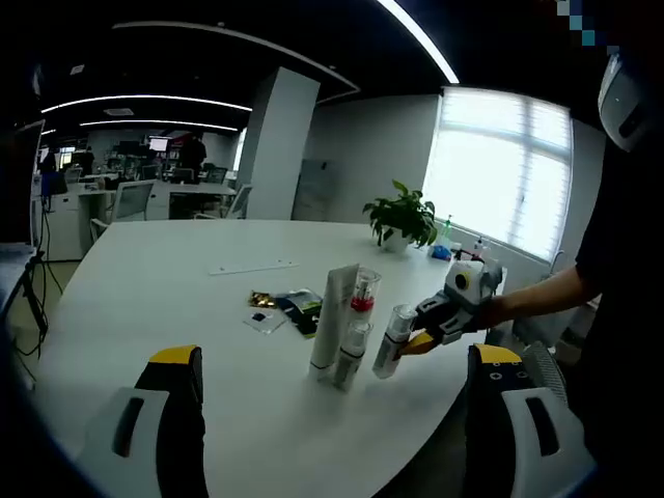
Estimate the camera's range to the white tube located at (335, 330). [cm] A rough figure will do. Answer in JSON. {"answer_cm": 26}
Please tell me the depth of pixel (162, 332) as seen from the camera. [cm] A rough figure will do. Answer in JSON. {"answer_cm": 27}
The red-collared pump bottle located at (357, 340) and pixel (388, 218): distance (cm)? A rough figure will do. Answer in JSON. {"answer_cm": 90}
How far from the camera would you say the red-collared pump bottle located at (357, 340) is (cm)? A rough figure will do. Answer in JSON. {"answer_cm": 25}
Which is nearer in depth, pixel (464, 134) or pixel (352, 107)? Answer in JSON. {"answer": "pixel (464, 134)"}
